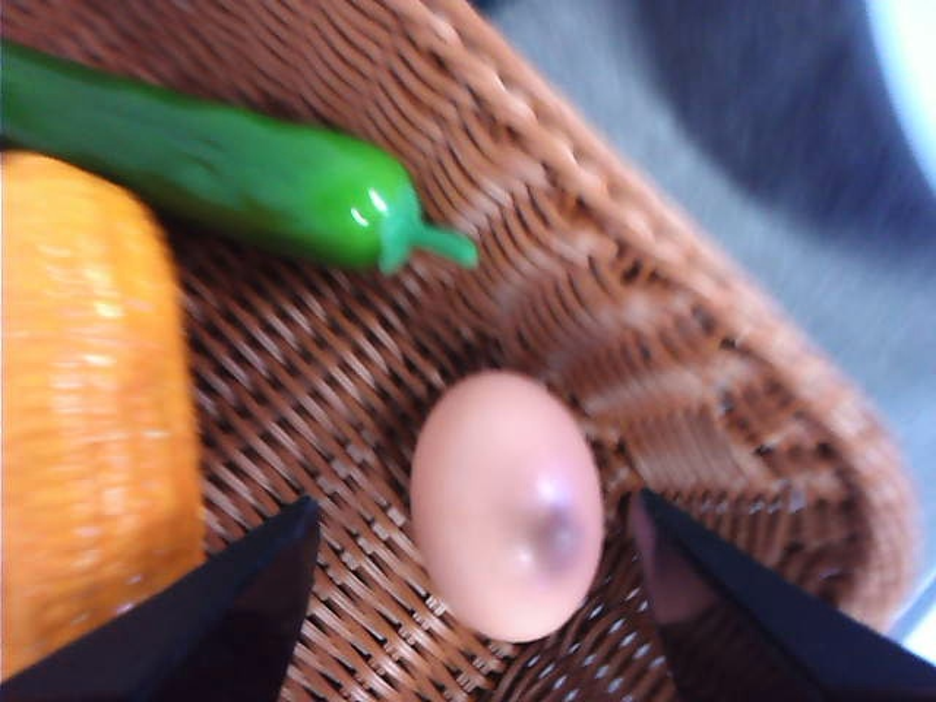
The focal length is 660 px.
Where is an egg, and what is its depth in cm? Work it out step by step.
Position in the image: (505, 490)
Edges: (506, 372), (506, 639)
Apparent span = 639 - 372 = 267 px
Physical span ≈ 6.0 cm
Depth = focal length · physical span / apparent span = 660 · 6.0 / 267 = 14.8 cm
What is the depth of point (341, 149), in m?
0.151
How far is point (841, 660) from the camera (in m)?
0.073
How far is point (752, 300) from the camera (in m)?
0.139
